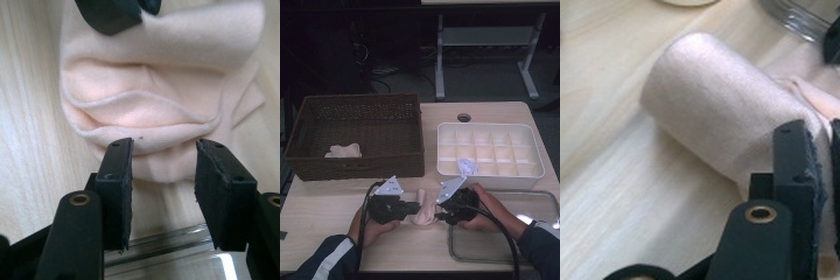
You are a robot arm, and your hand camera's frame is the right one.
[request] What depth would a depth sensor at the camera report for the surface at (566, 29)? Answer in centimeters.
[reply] About 19 cm.
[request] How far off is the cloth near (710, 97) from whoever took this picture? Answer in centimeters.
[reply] About 10 cm.
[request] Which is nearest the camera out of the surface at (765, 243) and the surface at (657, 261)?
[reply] The surface at (765, 243).
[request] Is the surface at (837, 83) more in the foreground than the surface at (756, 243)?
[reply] No.
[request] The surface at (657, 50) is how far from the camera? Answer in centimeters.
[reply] About 18 cm.
